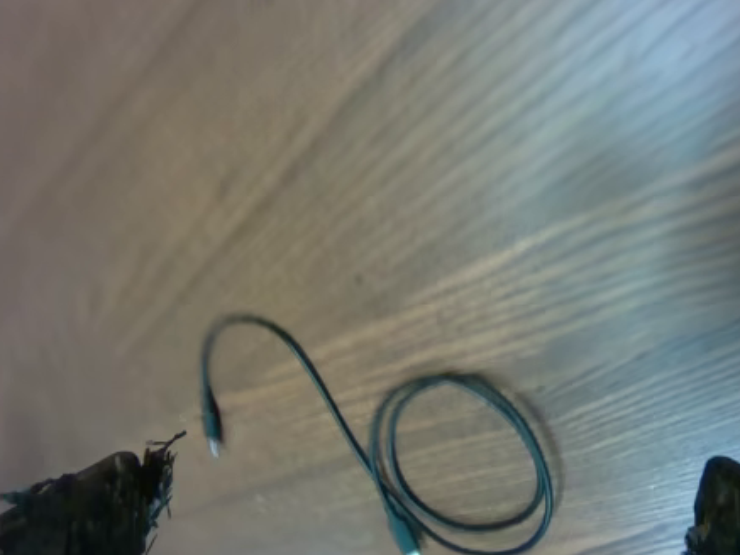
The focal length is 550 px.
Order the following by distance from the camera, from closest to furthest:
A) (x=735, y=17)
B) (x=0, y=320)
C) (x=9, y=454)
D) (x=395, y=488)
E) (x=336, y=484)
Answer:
(x=735, y=17) < (x=395, y=488) < (x=336, y=484) < (x=0, y=320) < (x=9, y=454)

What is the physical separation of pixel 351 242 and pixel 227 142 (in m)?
0.103

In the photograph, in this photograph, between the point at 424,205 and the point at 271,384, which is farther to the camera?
the point at 271,384

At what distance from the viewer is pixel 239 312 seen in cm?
38.3

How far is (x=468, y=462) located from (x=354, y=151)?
0.623 feet

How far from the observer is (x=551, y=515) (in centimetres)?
29.2

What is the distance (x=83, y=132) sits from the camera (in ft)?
1.366

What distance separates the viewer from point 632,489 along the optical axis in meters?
0.268

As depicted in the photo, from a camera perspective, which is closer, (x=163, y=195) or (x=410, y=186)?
(x=410, y=186)

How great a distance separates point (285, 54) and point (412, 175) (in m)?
0.099

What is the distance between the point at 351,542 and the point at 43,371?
341 millimetres

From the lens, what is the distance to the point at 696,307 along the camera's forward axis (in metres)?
0.229

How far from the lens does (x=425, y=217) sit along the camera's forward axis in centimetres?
29.0

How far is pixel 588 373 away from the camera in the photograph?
0.867 ft

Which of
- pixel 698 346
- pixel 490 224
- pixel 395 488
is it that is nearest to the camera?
pixel 698 346

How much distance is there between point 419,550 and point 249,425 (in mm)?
149

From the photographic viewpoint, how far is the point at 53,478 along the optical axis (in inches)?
23.42

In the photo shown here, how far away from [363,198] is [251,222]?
0.086 meters

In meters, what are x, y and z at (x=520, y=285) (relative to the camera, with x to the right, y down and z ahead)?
(0.076, 0.004, 0.271)

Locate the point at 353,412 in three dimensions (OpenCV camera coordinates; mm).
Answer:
(-10, 86, 354)

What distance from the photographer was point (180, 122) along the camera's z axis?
0.364 metres

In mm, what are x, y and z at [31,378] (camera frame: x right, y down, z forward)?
(-319, 96, 557)

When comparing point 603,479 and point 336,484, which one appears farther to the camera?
point 336,484
